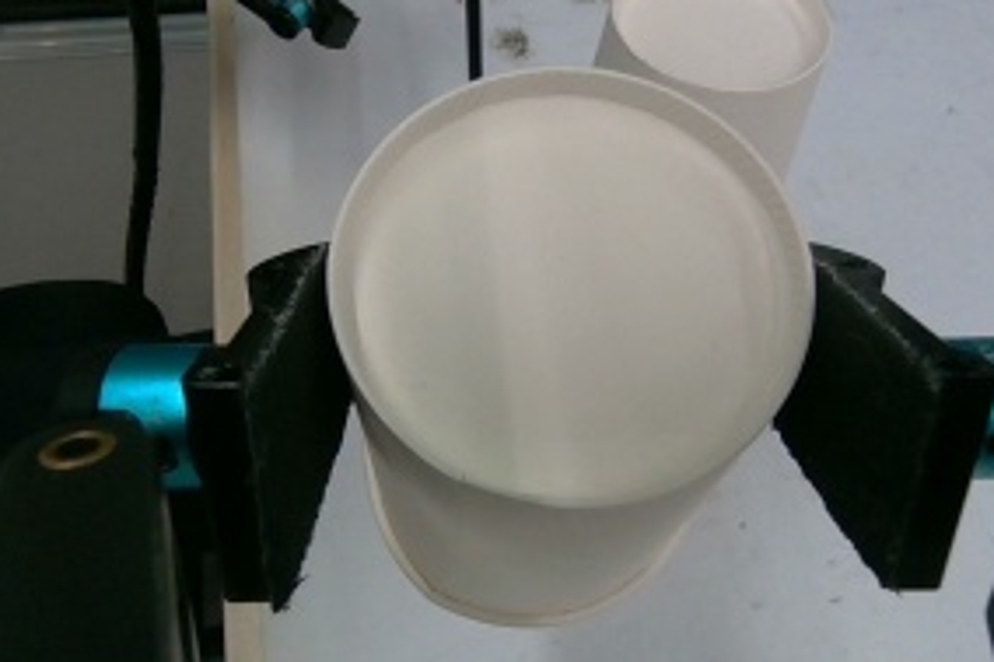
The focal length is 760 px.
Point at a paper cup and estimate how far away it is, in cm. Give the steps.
Position in the image: (572, 260)
Opposite edges: (356, 390), (809, 281)
Size in pixels = √((809 - 356)² + (390 - 281)²) = 466 px
Real size ≈ 5.8 cm
Distance from the camera = focal length × real size / size in pixels = 760 × 5.8 / 466 = 9.5 cm
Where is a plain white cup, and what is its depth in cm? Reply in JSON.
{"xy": [715, 33], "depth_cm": 18.1}
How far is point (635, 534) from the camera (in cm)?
9.7
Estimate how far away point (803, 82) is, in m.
0.172
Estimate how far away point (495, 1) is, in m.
0.487
